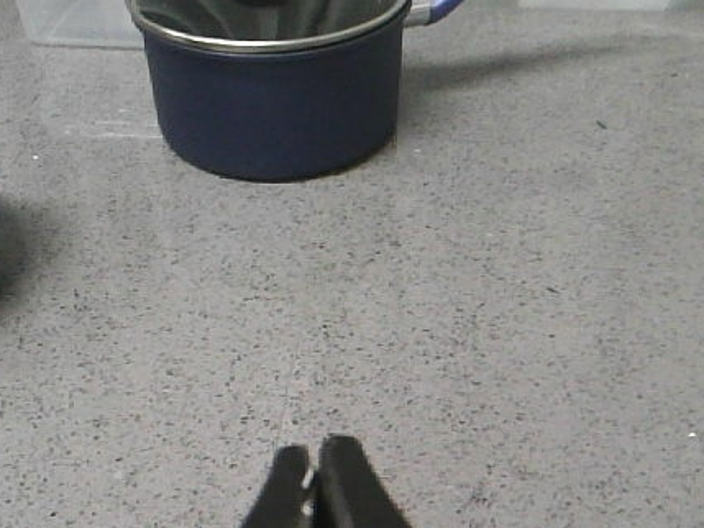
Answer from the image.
[request] Please give distance of the surface at x=87, y=397 from the surface at x=215, y=499.
(a) 8.2 centimeters (b) 4.1 centimeters (c) 2.1 centimeters (d) 16.4 centimeters
[reply] a
[request] Please give distance of the surface at x=338, y=292 from the surface at x=182, y=246.
(a) 29.5 centimeters (b) 9.4 centimeters (c) 16.6 centimeters (d) 5.3 centimeters
[reply] b
[request] Please give distance of the surface at x=212, y=520 from the surface at x=35, y=68.
(a) 26.1 centimeters (b) 42.6 centimeters
[reply] b
[request] quick q: the surface at x=35, y=68 under 28 centimeters from the cam?
(a) No (b) Yes
[reply] a
[request] Given the surface at x=212, y=520 and the surface at x=338, y=292, return the one closer to the camera.
(a) the surface at x=212, y=520 (b) the surface at x=338, y=292
[reply] a
[request] Find the depth of the surface at x=87, y=397.
(a) 20.7 centimeters (b) 60.8 centimeters (c) 35.5 centimeters
[reply] c
[request] What's the camera's distance to the surface at x=215, y=499?
(a) 105.5 centimeters (b) 70.5 centimeters (c) 31.5 centimeters (d) 47.1 centimeters
[reply] c
